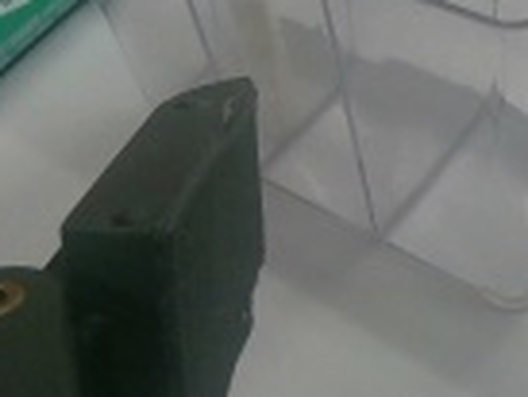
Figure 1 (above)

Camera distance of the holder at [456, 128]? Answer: ~5.9 inches
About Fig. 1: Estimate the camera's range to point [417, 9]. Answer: ~5.2 inches
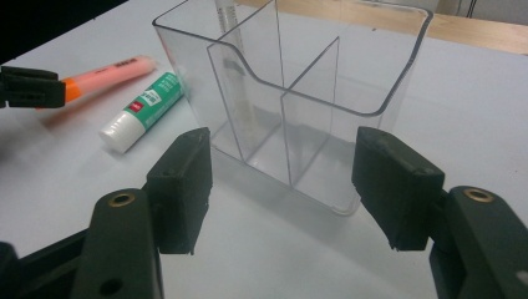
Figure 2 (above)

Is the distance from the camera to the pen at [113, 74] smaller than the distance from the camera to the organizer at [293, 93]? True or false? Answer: false
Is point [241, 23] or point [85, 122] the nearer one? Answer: point [241, 23]
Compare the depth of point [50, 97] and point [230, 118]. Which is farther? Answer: point [50, 97]
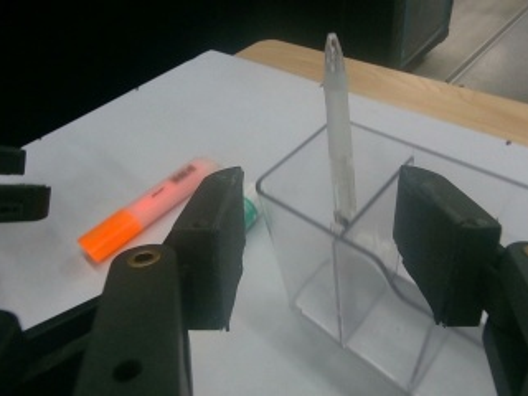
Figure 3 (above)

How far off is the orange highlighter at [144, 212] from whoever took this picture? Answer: ~11.1 inches
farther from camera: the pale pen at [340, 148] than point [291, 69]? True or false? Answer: false
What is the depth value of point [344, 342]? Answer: ~7.6 inches
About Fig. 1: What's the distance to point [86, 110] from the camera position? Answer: ~10.5 inches
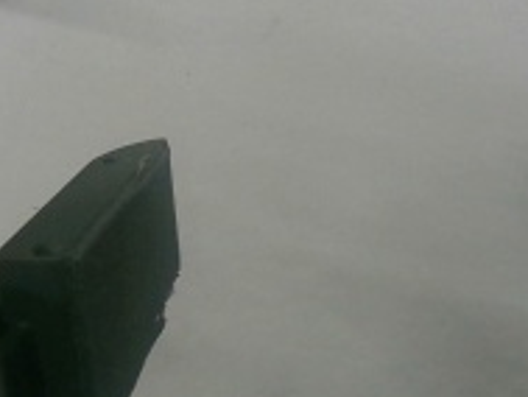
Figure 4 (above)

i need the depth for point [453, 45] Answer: ~6.5 inches
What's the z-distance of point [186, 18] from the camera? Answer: ~7.4 inches
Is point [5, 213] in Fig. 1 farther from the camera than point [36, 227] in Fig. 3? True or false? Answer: false
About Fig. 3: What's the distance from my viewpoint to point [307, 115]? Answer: ~14.5 inches
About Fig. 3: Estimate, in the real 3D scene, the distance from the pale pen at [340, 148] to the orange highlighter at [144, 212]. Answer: ~6.9 inches
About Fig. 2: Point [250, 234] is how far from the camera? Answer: ~6.7 inches
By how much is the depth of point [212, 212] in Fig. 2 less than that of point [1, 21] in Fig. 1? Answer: 3.5 inches
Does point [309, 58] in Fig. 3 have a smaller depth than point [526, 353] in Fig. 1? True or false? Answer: false
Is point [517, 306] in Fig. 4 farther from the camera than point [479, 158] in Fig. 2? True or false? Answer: false
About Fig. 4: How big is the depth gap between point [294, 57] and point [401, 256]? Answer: ~1.4 inches
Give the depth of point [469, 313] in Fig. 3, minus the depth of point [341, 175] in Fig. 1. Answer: -4.7 inches
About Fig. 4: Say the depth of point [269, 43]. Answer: ~7.0 inches
